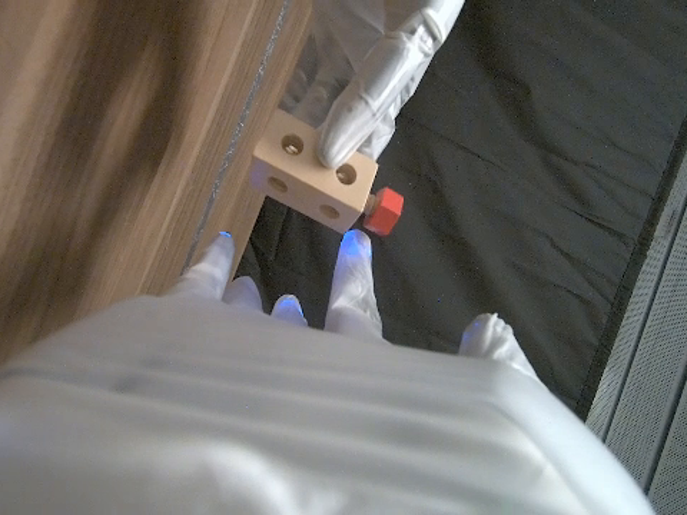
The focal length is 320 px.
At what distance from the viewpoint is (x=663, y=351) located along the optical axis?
4.126 feet

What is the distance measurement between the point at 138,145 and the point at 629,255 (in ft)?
3.087

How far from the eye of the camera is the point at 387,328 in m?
0.692

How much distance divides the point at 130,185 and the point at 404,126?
0.591 metres

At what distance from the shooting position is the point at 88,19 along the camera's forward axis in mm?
163

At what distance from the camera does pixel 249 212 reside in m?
0.579

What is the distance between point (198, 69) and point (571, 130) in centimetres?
78.8

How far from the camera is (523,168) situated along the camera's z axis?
73.2 cm

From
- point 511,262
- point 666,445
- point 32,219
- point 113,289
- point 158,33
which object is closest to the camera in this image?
point 32,219

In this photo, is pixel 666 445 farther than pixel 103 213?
Yes

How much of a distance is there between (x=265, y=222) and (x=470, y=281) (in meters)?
0.453

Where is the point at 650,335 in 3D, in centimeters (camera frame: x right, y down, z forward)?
(113.5, 27.1, 126.3)

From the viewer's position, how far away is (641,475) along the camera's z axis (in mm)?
1221

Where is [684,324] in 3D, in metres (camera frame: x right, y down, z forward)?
(1.255, 0.230, 1.266)

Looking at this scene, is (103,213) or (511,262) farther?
(511,262)

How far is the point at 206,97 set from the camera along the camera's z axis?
30.1cm

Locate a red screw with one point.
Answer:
(385,209)

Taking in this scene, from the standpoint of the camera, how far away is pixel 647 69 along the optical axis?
767 mm
